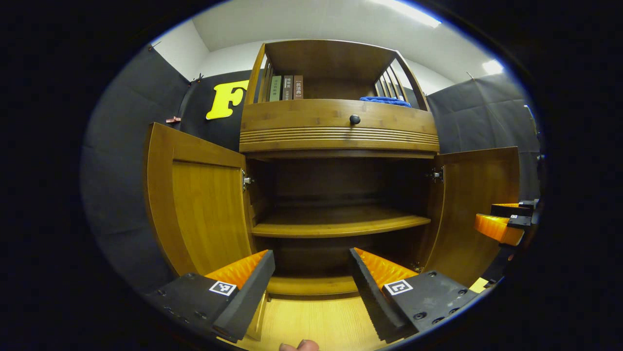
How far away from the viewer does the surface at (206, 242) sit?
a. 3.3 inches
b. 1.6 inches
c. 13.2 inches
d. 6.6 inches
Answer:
d
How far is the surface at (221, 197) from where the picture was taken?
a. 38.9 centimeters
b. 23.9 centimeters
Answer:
b
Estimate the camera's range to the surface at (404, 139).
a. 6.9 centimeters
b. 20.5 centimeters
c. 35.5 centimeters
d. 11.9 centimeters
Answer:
c
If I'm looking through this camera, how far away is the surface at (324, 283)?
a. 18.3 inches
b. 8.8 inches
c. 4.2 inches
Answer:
a
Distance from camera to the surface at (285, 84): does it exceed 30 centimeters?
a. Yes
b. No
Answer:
a
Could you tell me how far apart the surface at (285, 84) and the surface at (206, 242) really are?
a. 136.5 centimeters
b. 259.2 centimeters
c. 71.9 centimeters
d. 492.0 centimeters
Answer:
c
